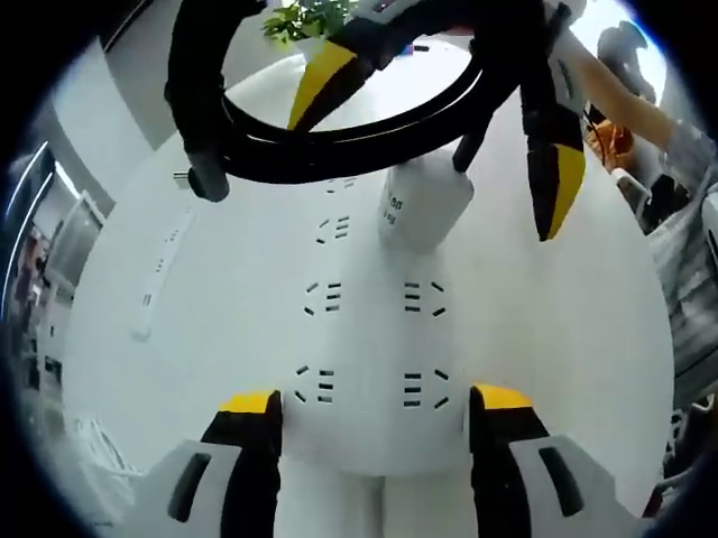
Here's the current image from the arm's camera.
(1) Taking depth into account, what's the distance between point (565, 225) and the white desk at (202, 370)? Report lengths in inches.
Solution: 13.4in
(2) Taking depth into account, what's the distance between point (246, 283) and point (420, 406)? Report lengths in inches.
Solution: 6.0in
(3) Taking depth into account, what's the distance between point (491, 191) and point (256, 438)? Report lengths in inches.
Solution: 9.5in
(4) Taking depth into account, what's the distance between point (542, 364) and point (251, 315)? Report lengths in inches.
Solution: 8.1in
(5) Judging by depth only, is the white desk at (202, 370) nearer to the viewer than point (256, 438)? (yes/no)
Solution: No
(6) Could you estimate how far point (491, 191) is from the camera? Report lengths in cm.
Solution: 18.8cm
